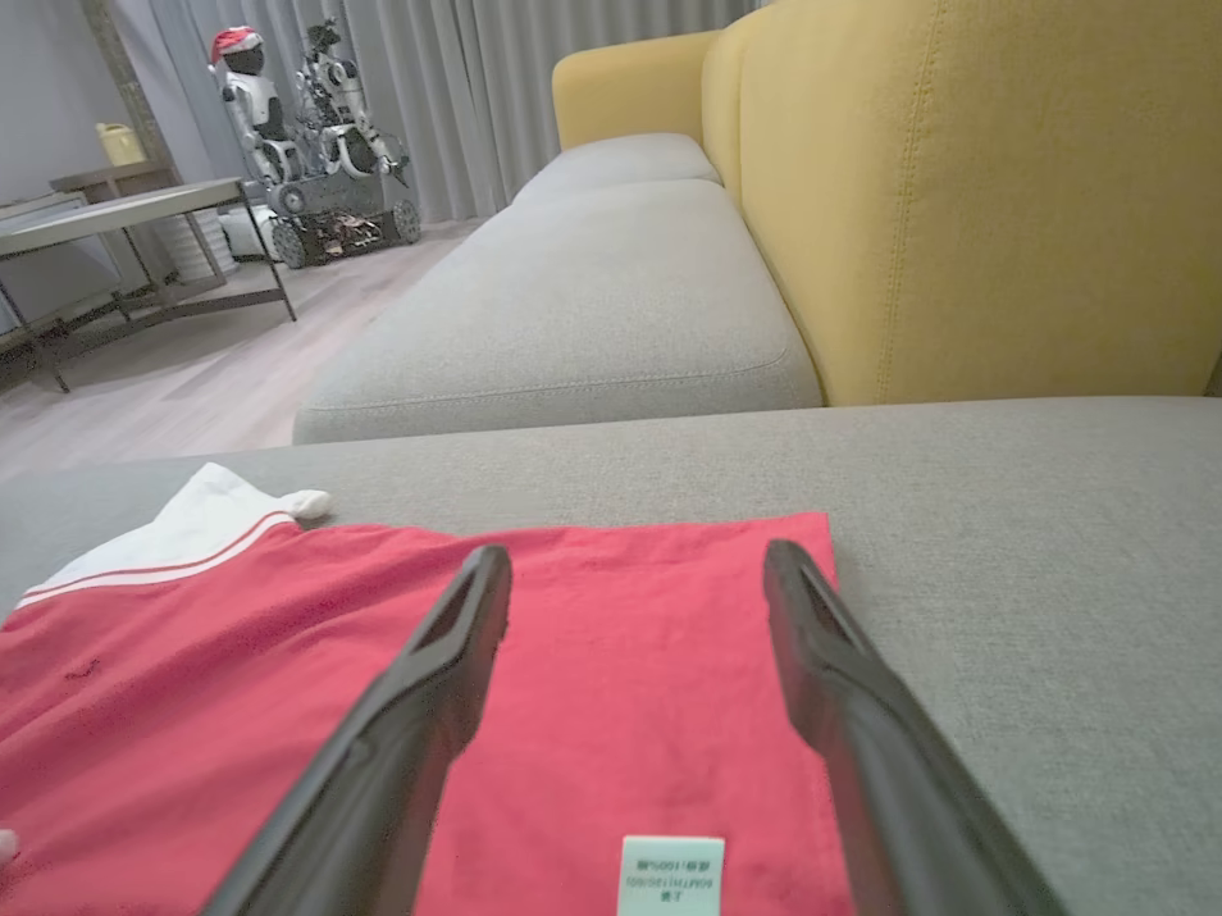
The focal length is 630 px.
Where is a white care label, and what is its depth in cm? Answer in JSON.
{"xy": [669, 862], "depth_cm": 16.1}
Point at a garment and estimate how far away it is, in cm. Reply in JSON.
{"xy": [122, 721], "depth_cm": 25.1}
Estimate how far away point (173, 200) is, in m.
1.84
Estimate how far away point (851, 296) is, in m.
0.57
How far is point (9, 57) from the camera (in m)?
2.32
